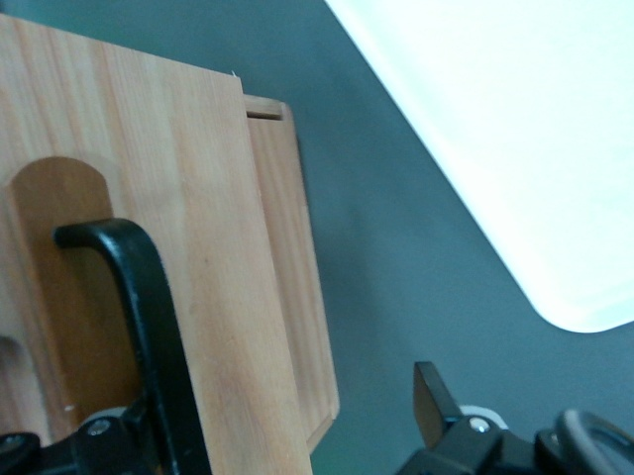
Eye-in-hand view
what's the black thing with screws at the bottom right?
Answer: It's part of the robot's gripper.
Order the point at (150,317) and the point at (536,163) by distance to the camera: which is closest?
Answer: point at (150,317)
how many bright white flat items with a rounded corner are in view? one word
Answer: One
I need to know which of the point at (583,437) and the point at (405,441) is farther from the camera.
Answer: point at (405,441)
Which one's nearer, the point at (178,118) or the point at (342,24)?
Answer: point at (178,118)
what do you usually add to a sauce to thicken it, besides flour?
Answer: Cornstarch mixed with cold water
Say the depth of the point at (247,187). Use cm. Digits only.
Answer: 22.0
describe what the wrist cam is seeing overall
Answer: A pale wooden object with visible grain fills the left side, and a bright white flat item with a rounded corner is at the upper right. Both are against a plain blue-grey surface. Black gripper parts show along the bottom edge.
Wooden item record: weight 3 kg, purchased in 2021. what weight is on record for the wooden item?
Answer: 3 kg
